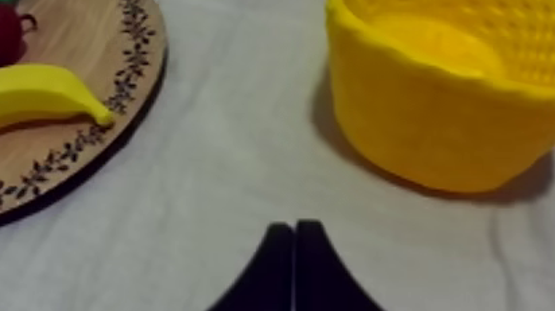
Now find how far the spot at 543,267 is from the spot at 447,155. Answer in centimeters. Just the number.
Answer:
10.2
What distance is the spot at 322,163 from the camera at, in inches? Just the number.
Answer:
13.6
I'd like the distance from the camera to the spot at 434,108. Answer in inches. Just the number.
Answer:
10.8
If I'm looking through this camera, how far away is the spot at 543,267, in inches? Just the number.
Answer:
12.0
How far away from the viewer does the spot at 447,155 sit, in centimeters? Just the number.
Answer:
30.2
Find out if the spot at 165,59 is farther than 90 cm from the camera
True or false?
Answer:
false
